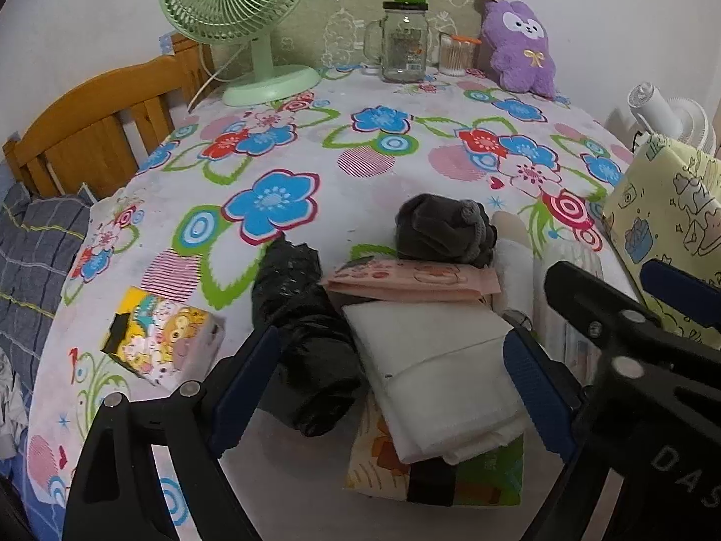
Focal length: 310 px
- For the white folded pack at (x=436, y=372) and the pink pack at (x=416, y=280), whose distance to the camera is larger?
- The pink pack.
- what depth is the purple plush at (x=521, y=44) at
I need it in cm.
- 42.4 centimetres.
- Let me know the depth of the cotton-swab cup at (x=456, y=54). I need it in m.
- 0.472 metres.
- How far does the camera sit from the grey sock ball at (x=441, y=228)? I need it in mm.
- 161 millimetres.
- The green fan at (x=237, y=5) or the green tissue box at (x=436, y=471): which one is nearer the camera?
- The green tissue box.
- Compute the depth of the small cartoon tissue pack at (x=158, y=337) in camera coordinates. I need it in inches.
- 4.9 inches.
